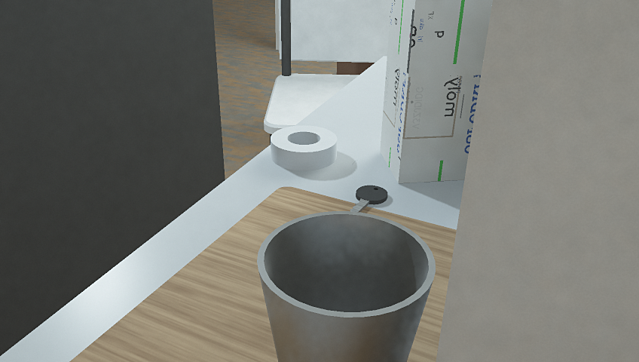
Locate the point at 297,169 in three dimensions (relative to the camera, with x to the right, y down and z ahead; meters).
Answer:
(-0.021, -0.011, 0.515)

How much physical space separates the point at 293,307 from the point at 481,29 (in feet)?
1.02

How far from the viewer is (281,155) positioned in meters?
0.52

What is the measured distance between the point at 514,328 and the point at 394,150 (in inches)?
12.13

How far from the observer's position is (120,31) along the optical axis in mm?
780

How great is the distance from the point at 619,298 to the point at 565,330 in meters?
0.02

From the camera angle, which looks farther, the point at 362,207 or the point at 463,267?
the point at 362,207

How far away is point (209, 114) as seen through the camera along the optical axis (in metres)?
1.03

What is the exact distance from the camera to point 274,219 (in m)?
0.44

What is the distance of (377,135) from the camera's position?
1.942ft

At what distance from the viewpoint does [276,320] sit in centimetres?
23.9

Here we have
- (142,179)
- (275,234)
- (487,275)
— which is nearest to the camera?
(487,275)

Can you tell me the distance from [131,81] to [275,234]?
25.08 inches

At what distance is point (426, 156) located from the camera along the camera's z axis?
486mm

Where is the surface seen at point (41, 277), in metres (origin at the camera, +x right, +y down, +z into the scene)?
(-0.370, 0.128, 0.738)

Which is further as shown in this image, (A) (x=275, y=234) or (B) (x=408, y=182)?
(B) (x=408, y=182)

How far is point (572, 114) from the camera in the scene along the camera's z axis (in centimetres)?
16.4
